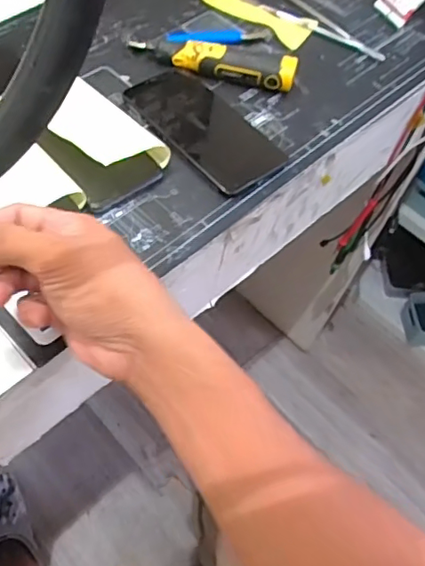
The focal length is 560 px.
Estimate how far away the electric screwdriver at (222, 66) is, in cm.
51.8
